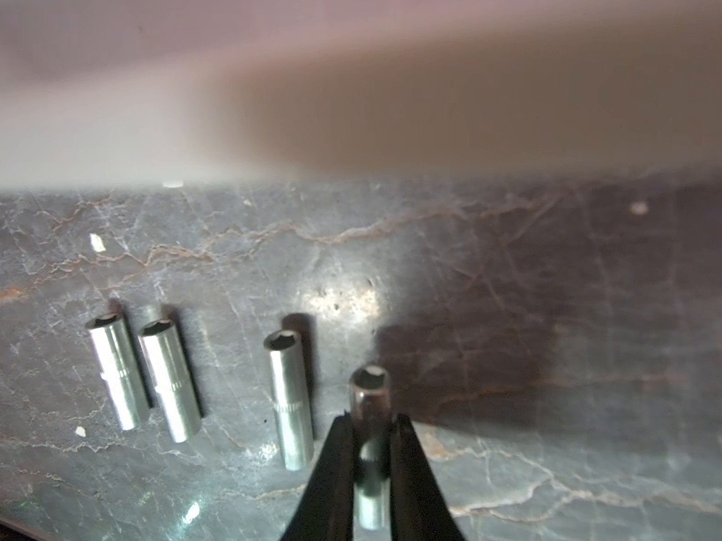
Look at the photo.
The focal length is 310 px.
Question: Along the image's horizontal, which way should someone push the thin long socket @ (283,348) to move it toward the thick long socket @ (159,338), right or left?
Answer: left

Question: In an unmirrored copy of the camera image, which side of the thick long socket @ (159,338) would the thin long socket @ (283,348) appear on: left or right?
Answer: right

